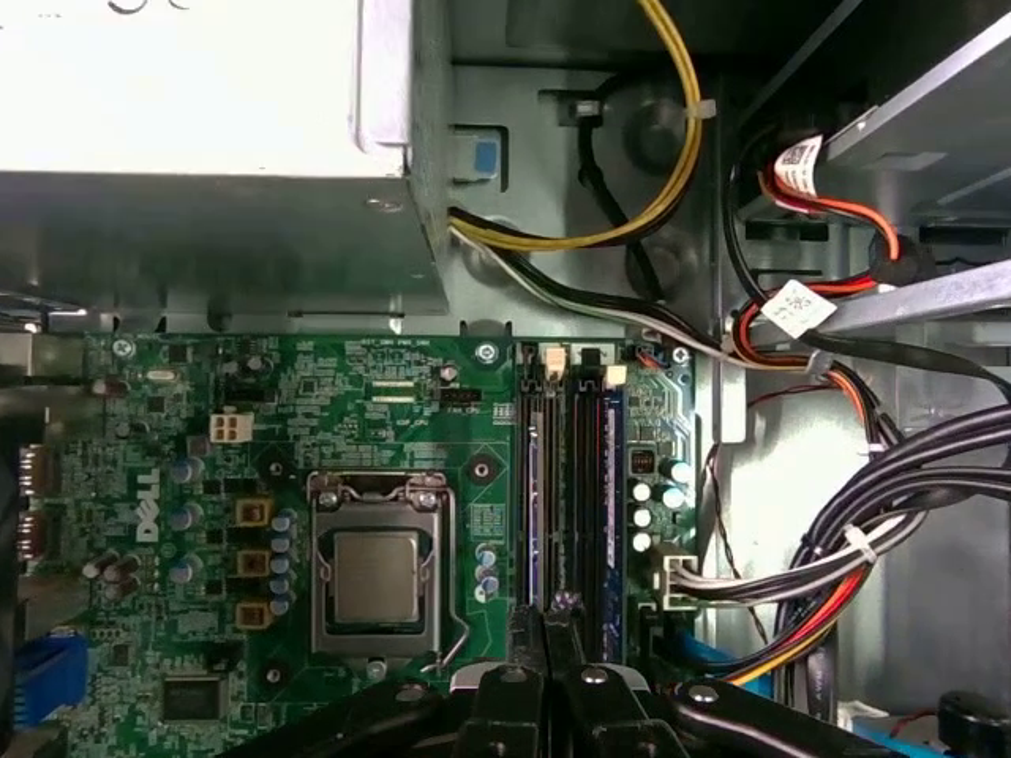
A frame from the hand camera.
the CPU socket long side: 6.6cm.
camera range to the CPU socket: 22.5cm.
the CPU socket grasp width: 4.6cm.
